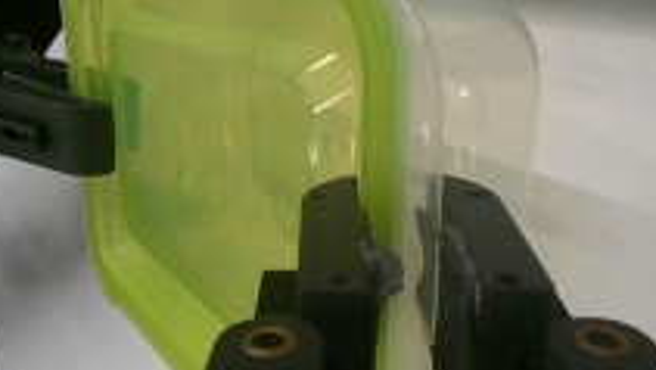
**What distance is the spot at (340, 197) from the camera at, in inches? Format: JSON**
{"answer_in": 3.9}

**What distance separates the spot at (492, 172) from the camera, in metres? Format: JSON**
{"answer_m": 0.172}

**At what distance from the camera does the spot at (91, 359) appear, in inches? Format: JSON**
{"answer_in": 10.3}

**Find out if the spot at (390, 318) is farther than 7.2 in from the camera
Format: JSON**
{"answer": false}

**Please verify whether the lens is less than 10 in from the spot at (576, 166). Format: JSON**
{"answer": true}

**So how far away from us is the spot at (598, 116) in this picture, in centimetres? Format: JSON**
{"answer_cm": 16.6}

